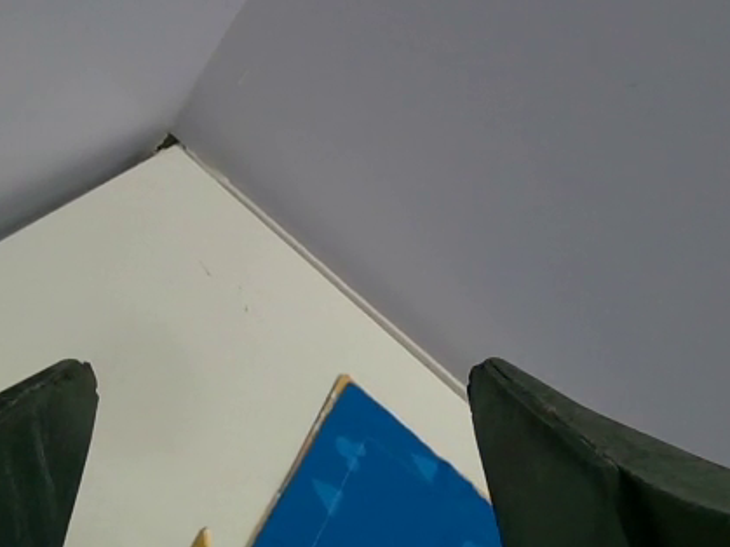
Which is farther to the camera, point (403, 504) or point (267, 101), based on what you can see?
point (267, 101)

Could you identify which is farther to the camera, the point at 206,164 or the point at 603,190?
the point at 206,164

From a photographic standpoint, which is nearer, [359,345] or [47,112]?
[47,112]

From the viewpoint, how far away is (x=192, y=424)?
51.9 cm

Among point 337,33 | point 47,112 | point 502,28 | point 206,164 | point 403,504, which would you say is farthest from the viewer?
point 206,164

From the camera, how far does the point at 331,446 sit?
0.599 meters

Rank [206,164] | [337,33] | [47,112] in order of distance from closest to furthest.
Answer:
[47,112], [337,33], [206,164]

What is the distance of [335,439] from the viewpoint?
0.608 m

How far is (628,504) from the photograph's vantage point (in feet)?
0.270

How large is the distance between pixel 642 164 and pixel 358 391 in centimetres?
34.5

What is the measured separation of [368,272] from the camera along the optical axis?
798 millimetres

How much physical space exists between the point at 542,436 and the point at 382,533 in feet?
1.638

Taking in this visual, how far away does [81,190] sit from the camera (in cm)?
67.7

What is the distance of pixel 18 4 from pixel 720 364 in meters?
0.707

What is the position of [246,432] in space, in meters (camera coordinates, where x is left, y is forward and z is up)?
(0.098, 0.548, -0.131)

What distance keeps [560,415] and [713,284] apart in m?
0.660

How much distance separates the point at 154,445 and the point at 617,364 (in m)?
0.508

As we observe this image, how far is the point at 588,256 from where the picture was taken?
28.26 inches

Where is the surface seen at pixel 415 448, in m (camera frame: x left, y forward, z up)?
(-0.049, 0.674, -0.173)

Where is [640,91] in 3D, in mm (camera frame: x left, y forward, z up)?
(-246, 639, 163)

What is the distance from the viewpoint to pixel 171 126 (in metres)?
0.785

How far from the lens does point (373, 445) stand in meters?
0.637

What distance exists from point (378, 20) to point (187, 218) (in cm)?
27.2
